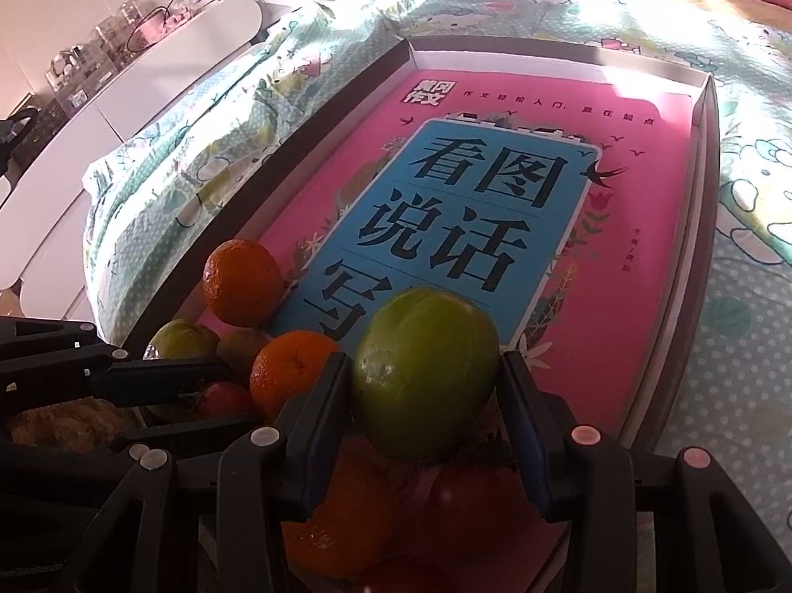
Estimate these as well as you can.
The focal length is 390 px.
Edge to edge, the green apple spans 4.0 centimetres.
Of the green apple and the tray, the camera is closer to the green apple.
